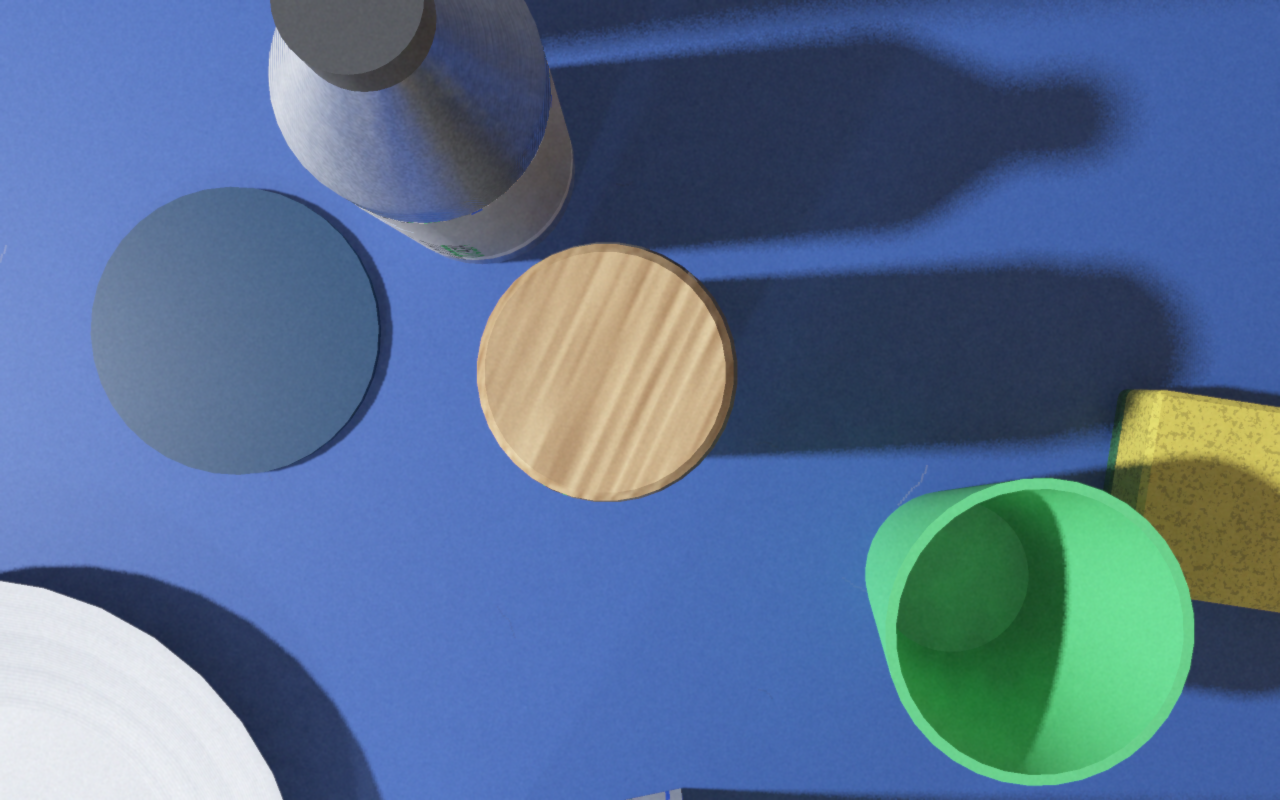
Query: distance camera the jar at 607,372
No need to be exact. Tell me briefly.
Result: It's 24cm away.
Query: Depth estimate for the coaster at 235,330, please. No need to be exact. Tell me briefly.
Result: Around 39cm.
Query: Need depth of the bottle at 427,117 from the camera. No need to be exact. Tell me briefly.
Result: Depth: 24cm.
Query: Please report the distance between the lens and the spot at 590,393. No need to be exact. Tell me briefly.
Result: About 24cm from the camera.
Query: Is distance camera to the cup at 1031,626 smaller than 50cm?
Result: Yes
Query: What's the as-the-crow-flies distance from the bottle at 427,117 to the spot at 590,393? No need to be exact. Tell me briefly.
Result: The distance is about 7cm.
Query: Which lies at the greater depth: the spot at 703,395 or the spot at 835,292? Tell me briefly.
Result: It would be the spot at 835,292.
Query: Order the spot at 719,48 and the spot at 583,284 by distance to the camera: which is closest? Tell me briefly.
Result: That's the spot at 583,284.
